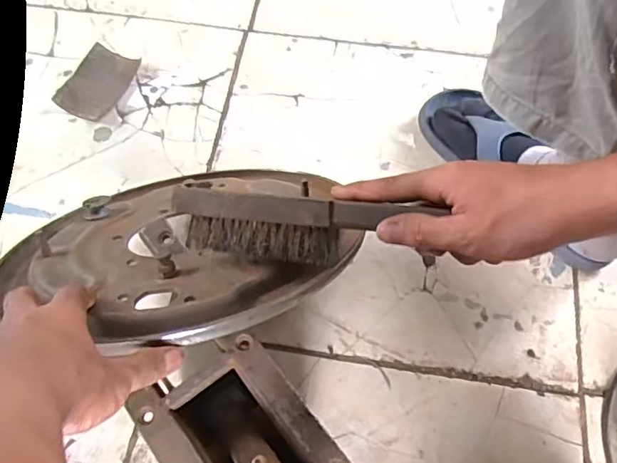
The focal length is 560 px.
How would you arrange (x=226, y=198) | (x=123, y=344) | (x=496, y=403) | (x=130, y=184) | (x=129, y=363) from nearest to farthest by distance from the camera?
(x=129, y=363) → (x=123, y=344) → (x=226, y=198) → (x=496, y=403) → (x=130, y=184)

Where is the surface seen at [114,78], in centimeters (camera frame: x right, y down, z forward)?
(-23.3, -18.4, 67.3)

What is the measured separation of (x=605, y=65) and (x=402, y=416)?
0.335 m

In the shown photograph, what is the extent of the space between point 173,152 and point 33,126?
166mm

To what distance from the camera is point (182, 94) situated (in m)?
0.672

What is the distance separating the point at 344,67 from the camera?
27.59 inches

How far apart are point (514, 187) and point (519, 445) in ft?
0.974

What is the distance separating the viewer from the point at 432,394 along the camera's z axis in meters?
0.526

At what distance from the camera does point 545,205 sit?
0.310m

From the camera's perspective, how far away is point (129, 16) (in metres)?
0.723

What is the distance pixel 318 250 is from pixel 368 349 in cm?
20.2

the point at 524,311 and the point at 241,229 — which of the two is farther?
the point at 524,311

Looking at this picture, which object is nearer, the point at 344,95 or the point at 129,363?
the point at 129,363

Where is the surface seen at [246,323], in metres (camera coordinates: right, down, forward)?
(-0.038, 0.057, 0.349)

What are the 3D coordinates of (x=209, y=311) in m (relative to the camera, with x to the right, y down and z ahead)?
(-0.065, 0.052, 0.365)

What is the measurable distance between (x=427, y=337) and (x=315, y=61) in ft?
1.207

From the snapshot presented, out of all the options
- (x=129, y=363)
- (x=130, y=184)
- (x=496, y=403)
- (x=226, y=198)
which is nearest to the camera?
(x=129, y=363)

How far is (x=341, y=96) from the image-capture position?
67.7 cm

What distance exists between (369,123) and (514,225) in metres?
0.365

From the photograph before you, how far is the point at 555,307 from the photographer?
1.842ft

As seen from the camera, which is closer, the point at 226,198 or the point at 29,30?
the point at 226,198

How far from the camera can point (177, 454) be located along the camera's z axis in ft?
1.226

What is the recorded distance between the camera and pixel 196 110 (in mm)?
662
